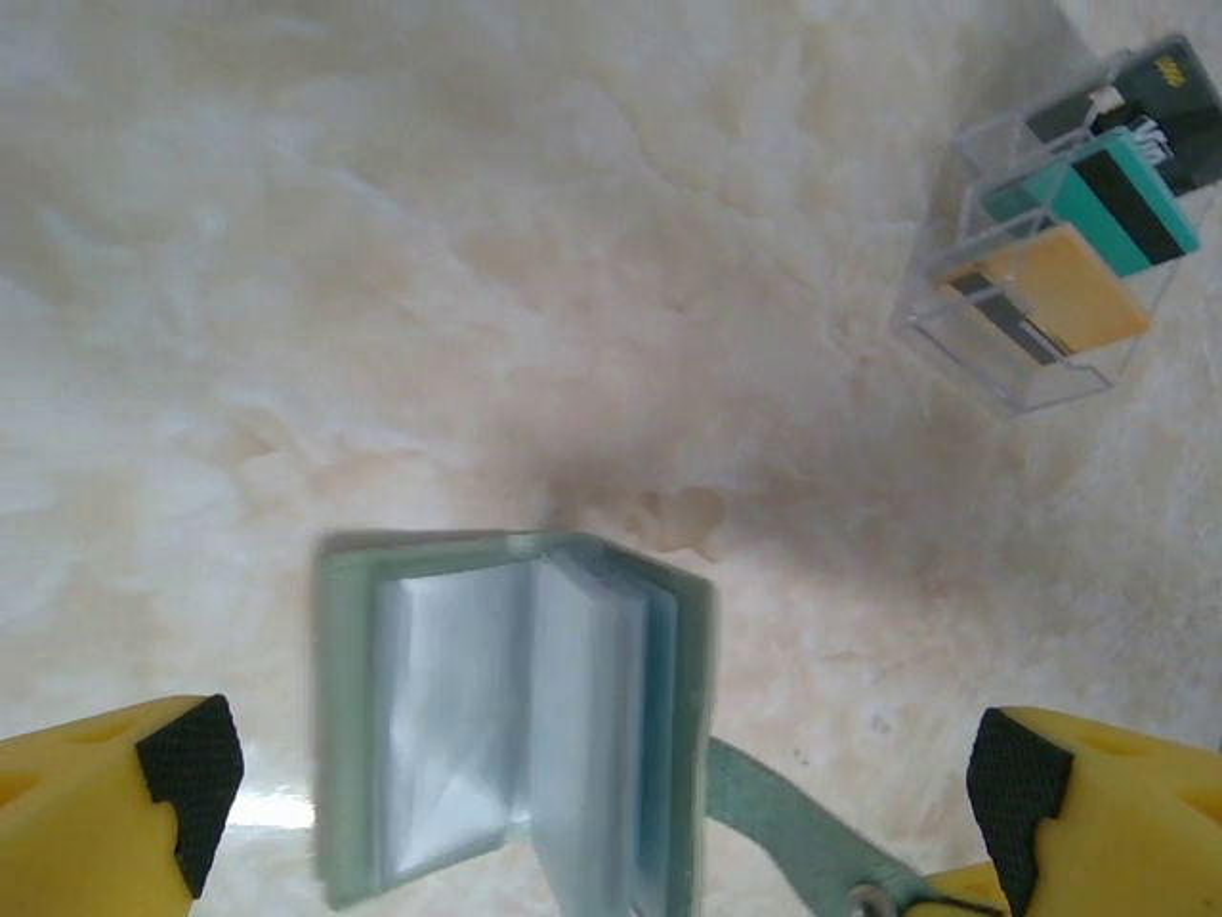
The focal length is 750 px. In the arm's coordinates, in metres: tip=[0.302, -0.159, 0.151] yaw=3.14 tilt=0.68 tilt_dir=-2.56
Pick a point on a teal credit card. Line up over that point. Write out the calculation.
Teal credit card: pixel (1104, 190)
Going straight down, the gripper lands at: (323, 545)
Gap right in the image ≈ 0.293 m
Gap up in the image ≈ 0.125 m
Image right, in the arm's axes = (cos(yaw), sin(yaw)) = (cos(3.14), sin(3.14)) = (-1.000, 0.002)
Image up, in the arm's axes = (-sin(yaw), cos(yaw)) = (-0.002, -1.000)
Move = gap right × image right + gap up × image up = 0.293 × (-1.000, 0.002) + 0.125 × (-0.002, -1.000) = (-0.293, -0.124) m
New position = tip + move = (0.302, -0.159) + (-0.293, -0.124) = (0.009, -0.283) m
Length of the move = √((-0.293)² + (-0.124)²) = 0.318 m
Already lined up (within 0.02 m)? 0.318 ≥ 0.02, so no
